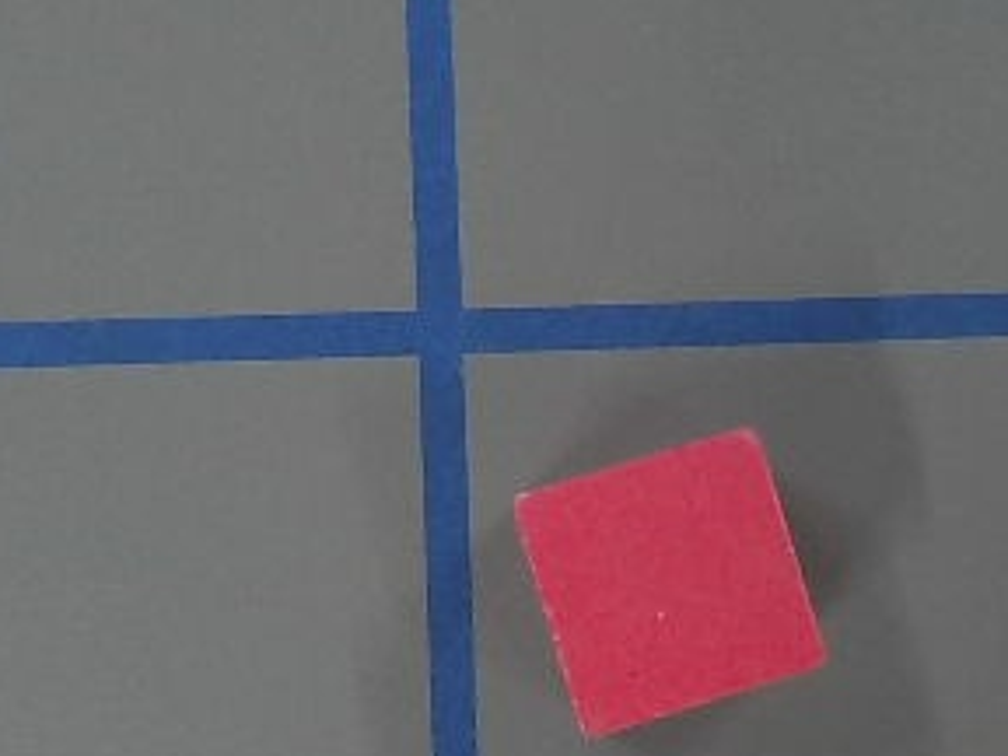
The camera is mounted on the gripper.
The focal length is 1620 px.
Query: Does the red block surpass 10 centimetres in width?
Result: No
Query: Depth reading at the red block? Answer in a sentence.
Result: I'd say 31.0 centimetres.
